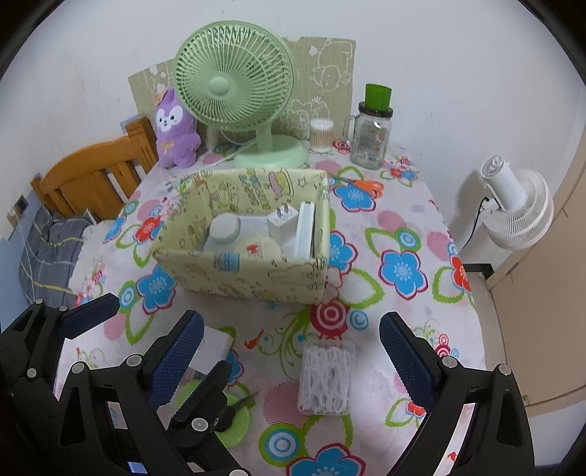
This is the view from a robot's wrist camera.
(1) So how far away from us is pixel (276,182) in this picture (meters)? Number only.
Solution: 0.309
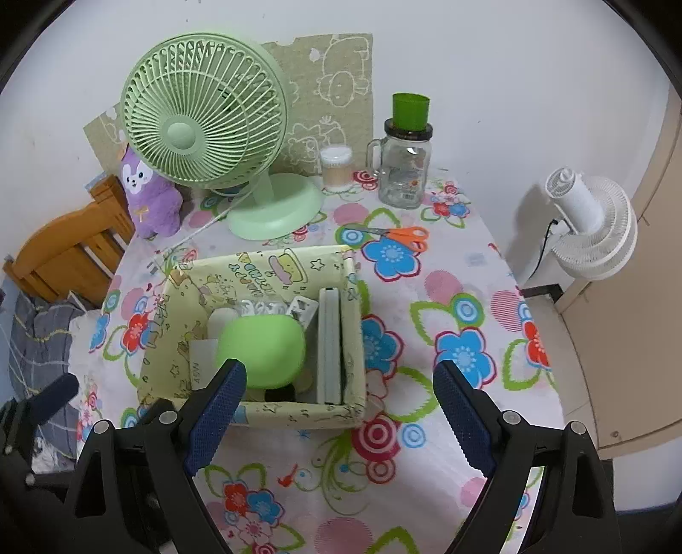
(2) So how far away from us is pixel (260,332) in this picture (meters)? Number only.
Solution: 0.239
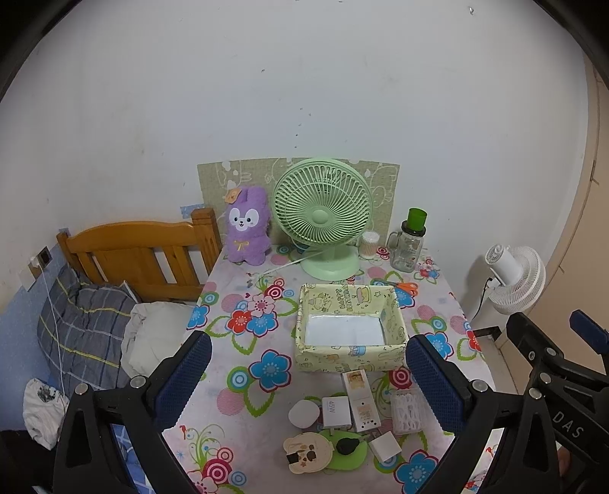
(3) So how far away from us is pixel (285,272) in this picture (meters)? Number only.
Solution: 0.660
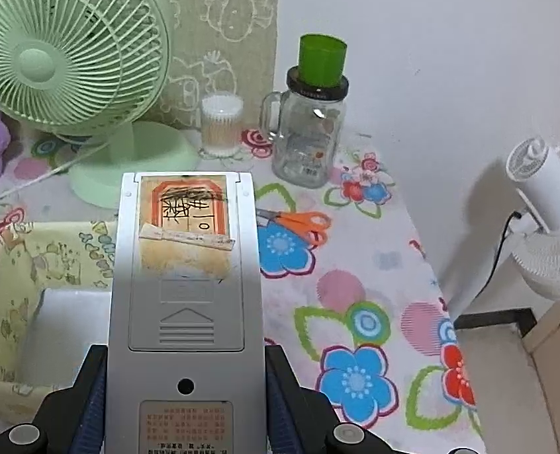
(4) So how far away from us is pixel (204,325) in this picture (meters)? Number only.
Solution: 0.107
